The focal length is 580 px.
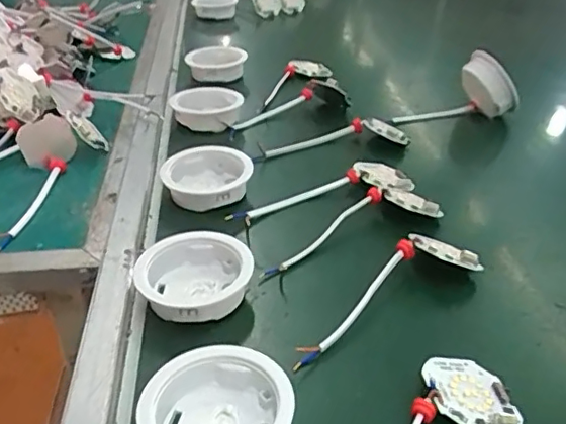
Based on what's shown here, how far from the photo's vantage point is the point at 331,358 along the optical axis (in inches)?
13.42

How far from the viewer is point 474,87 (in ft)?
2.24

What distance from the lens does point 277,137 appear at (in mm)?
593

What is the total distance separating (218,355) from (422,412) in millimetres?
108

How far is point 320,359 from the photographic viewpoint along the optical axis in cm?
33.9

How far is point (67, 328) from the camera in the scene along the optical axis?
47.4 cm

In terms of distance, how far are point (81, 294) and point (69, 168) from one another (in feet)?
0.45

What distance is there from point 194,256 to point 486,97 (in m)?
0.42

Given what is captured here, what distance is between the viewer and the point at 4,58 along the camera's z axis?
632 mm

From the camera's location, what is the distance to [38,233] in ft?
1.47

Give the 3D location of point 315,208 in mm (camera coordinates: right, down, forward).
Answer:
(28, -3, 495)

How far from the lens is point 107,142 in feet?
1.88

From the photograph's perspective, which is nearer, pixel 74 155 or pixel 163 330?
pixel 163 330

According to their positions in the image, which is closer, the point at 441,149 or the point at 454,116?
the point at 454,116

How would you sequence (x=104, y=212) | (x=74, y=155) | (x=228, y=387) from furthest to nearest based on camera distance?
(x=74, y=155)
(x=104, y=212)
(x=228, y=387)

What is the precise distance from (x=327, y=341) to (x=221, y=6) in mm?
749

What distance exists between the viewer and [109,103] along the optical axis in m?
0.62

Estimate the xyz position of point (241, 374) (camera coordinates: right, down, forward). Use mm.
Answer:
(-22, 85, 307)

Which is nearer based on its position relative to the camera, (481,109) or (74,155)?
(74,155)

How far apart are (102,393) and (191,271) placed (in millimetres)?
112

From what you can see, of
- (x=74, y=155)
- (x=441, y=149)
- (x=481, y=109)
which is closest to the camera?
(x=74, y=155)

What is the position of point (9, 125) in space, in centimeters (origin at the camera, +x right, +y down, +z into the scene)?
(-26.2, -8.3, 56.0)

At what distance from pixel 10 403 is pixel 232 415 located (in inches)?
48.10
